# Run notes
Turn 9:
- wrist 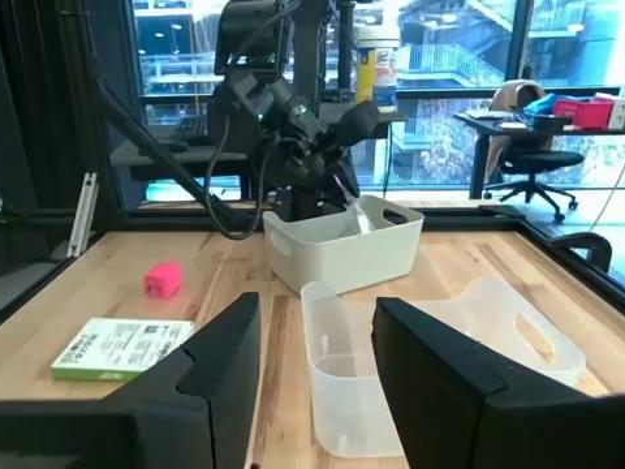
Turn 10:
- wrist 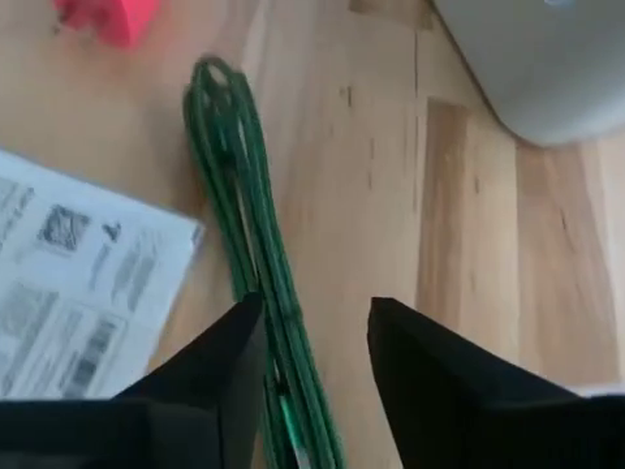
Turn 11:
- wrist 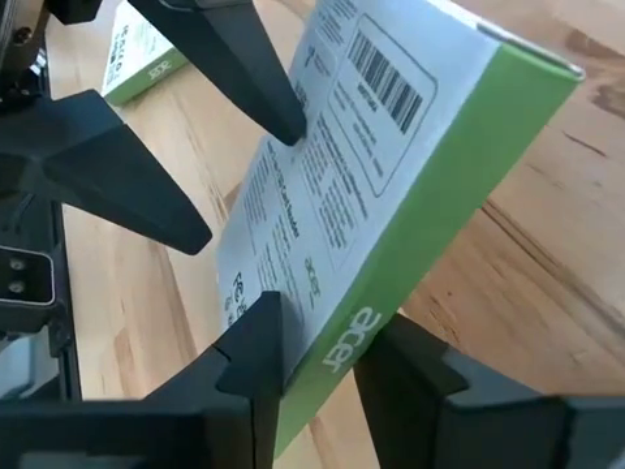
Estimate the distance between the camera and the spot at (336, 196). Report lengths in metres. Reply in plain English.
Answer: It's roughly 0.09 metres from the lens.
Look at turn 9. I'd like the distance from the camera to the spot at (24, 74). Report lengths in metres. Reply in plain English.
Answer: I'd say 2.31 metres.
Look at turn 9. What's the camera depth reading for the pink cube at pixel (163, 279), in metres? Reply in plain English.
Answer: The camera is 0.52 metres from the pink cube at pixel (163, 279).
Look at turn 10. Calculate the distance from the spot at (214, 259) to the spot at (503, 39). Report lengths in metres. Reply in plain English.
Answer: Somewhere around 0.16 metres.
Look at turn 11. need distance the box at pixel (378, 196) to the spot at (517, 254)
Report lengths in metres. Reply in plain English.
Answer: I'd say 0.06 metres.
